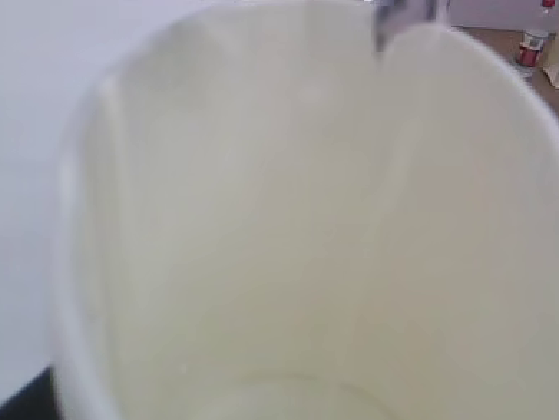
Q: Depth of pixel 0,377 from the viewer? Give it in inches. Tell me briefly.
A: Pixel 0,377 sits about 8.9 inches away.
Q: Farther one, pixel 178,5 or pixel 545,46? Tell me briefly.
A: I'd go with pixel 545,46.
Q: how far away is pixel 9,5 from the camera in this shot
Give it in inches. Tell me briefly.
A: About 16.1 inches.
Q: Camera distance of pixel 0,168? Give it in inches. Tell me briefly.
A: Depth: 11.8 inches.
